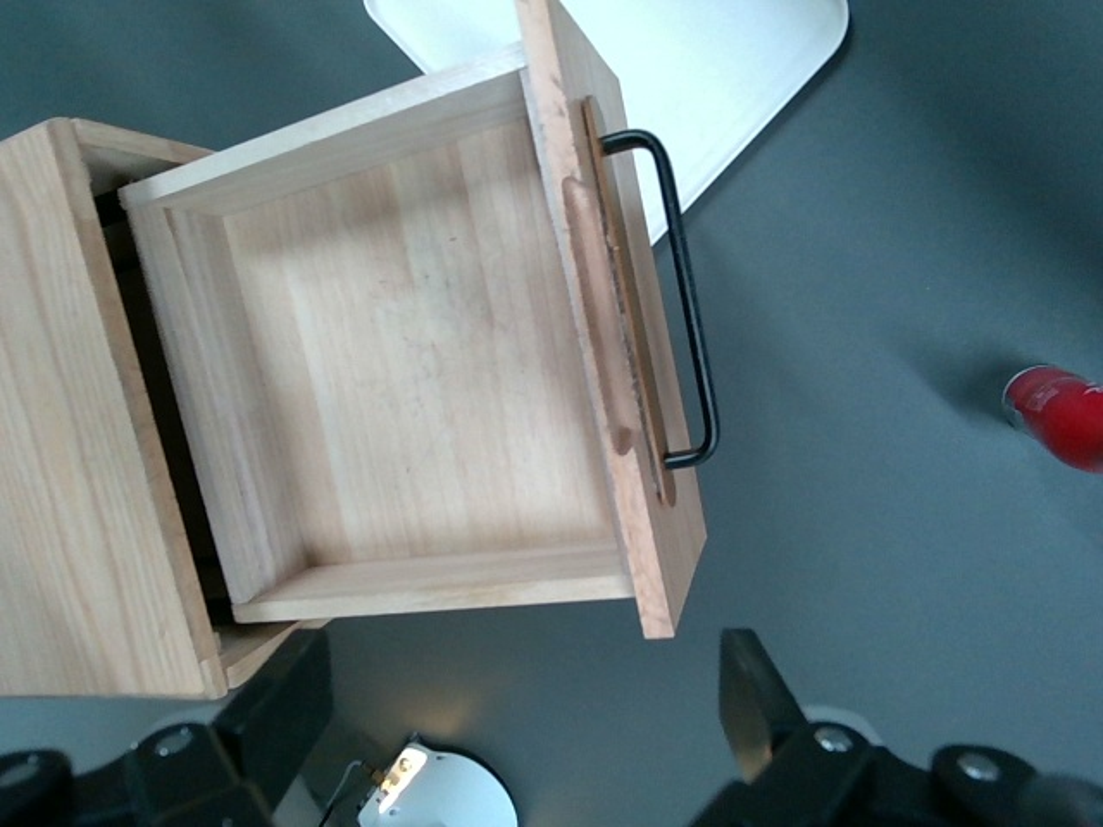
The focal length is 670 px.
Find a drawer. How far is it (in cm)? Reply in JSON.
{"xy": [404, 285], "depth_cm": 44.9}
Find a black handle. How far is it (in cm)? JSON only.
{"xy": [633, 138], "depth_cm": 32.3}
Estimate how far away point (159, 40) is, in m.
0.724
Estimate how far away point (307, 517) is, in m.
0.501
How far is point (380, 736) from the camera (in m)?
0.811
